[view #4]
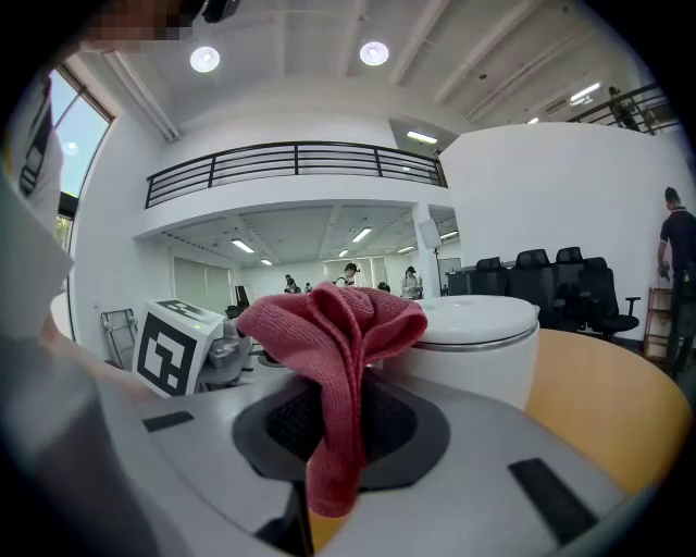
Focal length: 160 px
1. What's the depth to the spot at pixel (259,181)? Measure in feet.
around 7.2 ft
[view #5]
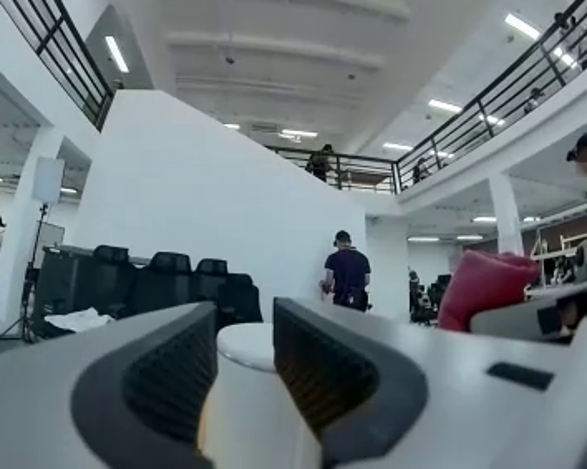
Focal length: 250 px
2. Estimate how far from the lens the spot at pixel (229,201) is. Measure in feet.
around 10.8 ft
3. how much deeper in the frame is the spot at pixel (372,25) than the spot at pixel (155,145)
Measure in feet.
around 4.9 ft
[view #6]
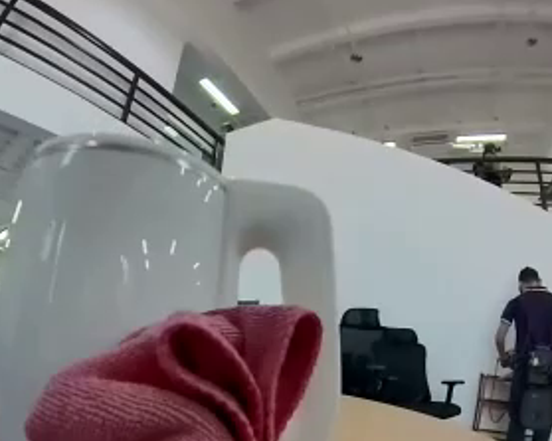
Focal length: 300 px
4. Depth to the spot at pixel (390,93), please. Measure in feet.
around 22.3 ft
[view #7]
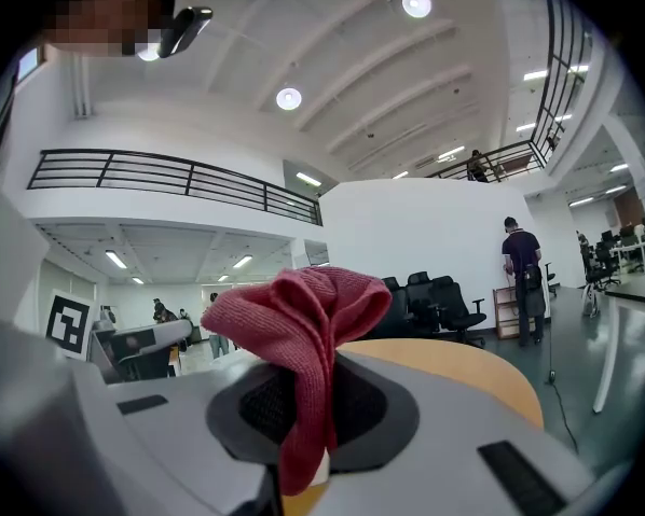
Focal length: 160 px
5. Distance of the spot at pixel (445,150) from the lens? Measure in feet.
around 17.8 ft
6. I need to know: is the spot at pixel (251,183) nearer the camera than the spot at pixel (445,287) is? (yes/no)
no
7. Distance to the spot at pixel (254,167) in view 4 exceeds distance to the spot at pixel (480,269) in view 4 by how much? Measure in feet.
around 1.6 ft
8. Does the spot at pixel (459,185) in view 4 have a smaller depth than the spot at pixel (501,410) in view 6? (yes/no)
no
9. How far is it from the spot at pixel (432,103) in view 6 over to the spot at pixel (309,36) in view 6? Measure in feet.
around 10.4 ft
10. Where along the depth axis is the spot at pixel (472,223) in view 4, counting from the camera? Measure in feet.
around 8.5 ft
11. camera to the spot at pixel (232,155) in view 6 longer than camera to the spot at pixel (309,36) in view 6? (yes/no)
no
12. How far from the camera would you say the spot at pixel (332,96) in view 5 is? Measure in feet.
around 22.6 ft
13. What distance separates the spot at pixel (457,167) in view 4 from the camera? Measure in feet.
around 8.3 ft
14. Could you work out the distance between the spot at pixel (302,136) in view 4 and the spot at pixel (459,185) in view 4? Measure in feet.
around 11.0 ft
